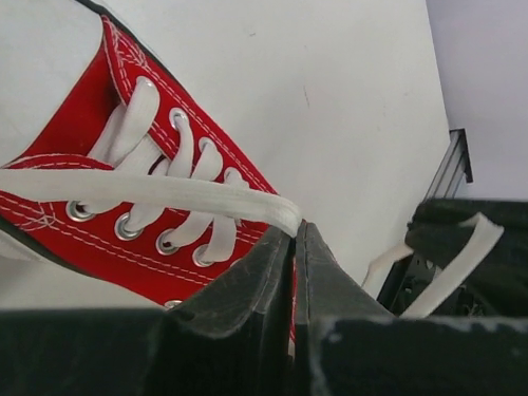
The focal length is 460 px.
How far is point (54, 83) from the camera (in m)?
0.131
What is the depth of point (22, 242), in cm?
13.5
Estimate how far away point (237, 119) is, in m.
0.264
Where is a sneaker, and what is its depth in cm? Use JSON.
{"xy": [34, 127], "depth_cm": 12.6}
